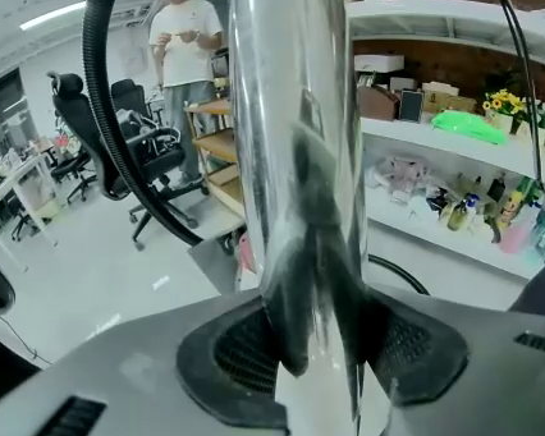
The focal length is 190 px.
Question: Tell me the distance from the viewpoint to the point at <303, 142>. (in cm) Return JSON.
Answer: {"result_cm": 6.1}

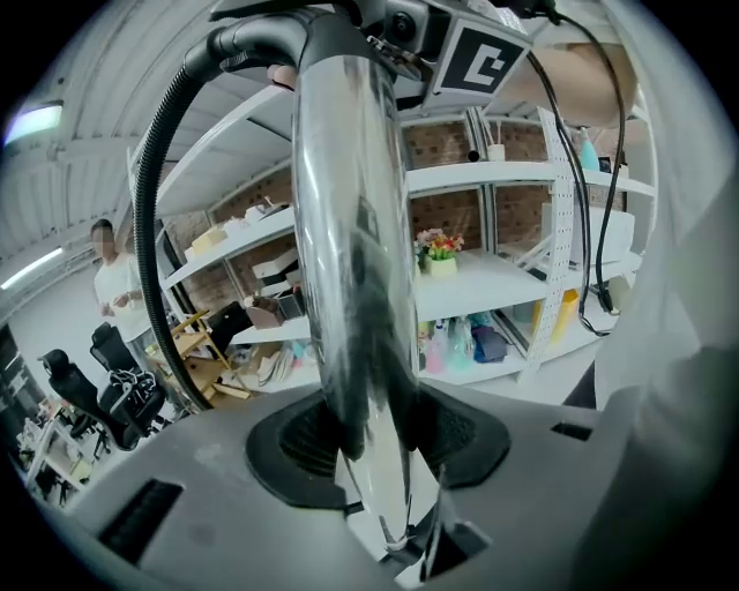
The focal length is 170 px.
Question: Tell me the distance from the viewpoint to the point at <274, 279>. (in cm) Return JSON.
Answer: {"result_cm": 98.5}

